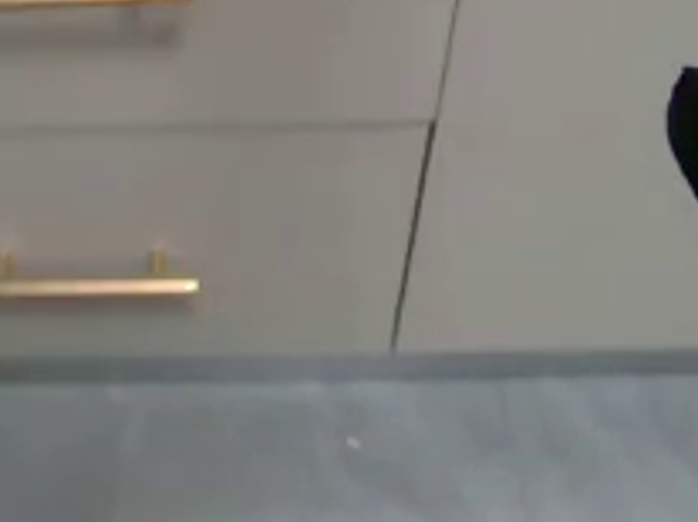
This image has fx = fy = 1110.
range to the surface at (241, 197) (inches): 25.0
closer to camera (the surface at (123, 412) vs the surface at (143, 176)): surface at (143, 176)
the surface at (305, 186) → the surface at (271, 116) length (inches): 2.5
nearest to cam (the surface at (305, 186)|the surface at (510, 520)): surface at (305, 186)
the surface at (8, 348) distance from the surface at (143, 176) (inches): 8.0
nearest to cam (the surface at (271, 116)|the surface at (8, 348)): surface at (271, 116)
